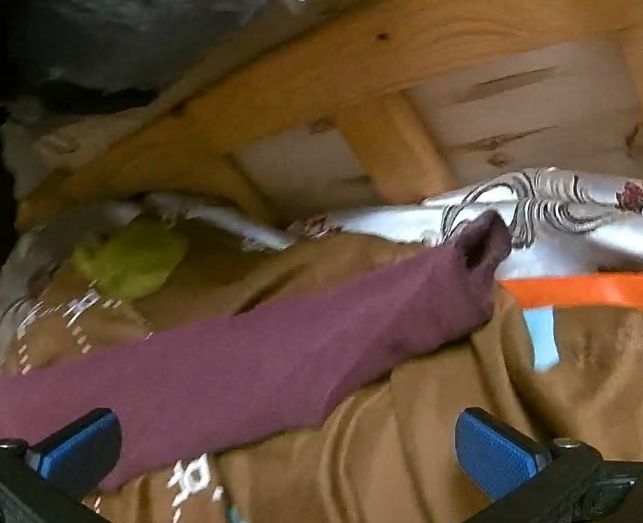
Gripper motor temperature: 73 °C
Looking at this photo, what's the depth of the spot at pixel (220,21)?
The spot at pixel (220,21) sits about 234 mm away.
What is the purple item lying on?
Brown fabric with white markings.
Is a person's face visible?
No, there isn't one.
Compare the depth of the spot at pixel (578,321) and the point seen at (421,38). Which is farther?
My answer is the point seen at (421,38).
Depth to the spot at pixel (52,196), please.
Maybe 605 mm.
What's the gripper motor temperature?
73 °C
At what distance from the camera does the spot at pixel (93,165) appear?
The spot at pixel (93,165) sits about 543 mm away.
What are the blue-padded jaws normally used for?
They are used to grip and pick up objects.
